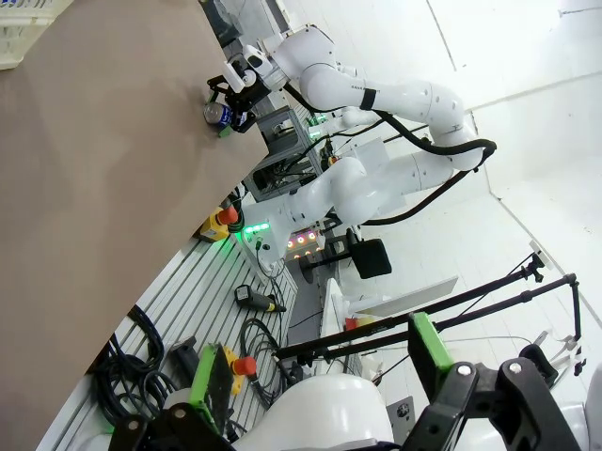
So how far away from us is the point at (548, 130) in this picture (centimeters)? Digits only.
396.8
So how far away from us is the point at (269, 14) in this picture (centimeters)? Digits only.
391.8
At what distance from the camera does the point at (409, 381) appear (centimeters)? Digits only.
272.9
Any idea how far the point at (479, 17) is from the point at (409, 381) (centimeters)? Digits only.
464.6
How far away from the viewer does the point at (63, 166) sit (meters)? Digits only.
0.327
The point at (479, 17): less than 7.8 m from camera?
Yes
